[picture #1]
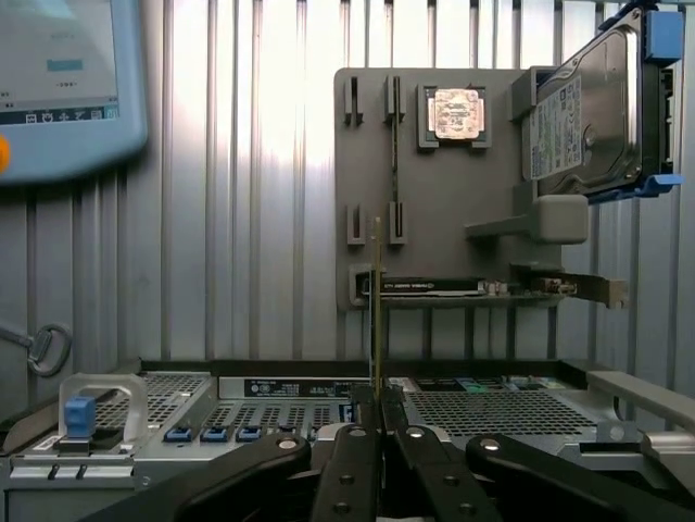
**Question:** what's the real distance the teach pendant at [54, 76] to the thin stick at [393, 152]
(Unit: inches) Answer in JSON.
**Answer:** {"value_in": 11}

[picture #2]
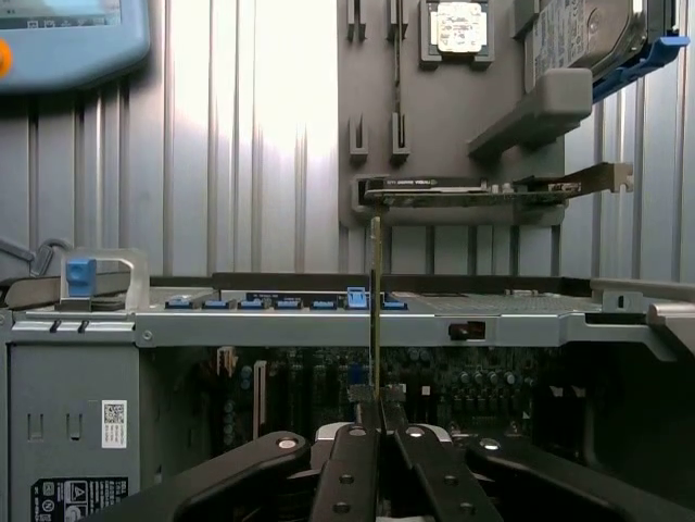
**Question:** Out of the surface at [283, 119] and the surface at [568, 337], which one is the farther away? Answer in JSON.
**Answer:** {"value": "surface at [283, 119]"}

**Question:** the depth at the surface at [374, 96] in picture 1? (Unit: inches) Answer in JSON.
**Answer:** {"value_in": 15}

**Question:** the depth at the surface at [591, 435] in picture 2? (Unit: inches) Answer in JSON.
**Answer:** {"value_in": 15}

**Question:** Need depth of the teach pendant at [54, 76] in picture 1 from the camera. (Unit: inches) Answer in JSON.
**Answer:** {"value_in": 14}

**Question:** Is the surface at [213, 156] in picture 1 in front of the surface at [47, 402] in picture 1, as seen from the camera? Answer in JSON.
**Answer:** {"value": false}

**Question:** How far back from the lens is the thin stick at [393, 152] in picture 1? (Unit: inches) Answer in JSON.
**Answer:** {"value_in": 15}

